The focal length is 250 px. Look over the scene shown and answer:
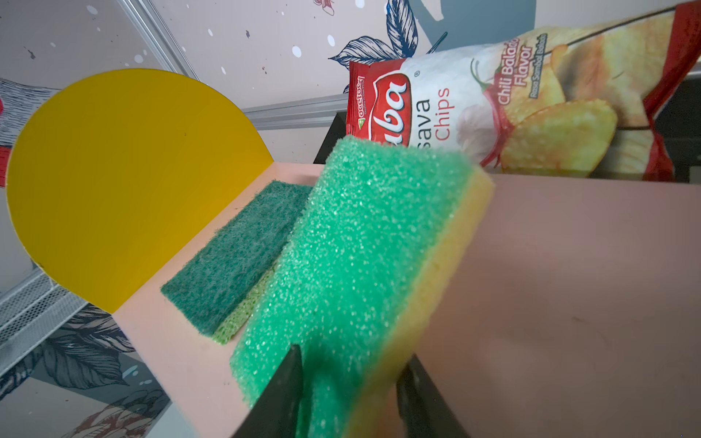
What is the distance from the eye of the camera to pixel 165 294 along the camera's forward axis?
0.547ft

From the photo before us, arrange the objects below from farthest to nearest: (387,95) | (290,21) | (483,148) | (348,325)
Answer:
(290,21) → (387,95) → (483,148) → (348,325)

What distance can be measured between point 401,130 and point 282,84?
29.4 centimetres

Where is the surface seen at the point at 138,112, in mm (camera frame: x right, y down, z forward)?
(-168, -77, 195)

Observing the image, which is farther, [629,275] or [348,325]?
[629,275]

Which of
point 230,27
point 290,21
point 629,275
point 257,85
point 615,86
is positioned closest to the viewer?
point 629,275

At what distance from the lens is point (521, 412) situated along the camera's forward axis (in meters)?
0.087

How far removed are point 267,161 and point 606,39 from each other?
300 mm

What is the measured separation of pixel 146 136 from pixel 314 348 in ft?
0.714

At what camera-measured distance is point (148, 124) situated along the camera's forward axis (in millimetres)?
201

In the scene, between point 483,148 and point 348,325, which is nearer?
point 348,325

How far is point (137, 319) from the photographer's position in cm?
18.5

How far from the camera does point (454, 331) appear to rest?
111 mm

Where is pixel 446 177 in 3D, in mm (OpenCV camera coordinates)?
(32, -12, 81)

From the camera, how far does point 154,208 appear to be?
213mm

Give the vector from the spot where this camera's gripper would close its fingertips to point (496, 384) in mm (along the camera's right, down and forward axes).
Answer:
(57, 11, 0)

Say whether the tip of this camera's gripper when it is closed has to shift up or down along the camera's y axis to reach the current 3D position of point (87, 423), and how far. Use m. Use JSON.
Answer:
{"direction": "down", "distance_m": 0.361}

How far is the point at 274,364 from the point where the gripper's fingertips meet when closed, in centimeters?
2.9

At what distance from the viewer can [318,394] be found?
83mm

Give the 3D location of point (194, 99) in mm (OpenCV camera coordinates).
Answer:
(-142, -100, 225)

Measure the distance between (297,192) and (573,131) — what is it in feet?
0.667

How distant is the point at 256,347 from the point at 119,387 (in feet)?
2.372

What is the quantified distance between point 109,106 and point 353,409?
0.247 metres

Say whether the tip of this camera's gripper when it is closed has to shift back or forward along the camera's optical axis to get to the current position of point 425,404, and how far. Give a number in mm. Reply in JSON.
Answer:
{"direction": "back", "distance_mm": 29}

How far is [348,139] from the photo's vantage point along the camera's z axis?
11.7 cm

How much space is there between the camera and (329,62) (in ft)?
1.221

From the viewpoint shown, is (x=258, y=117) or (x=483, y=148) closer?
(x=483, y=148)
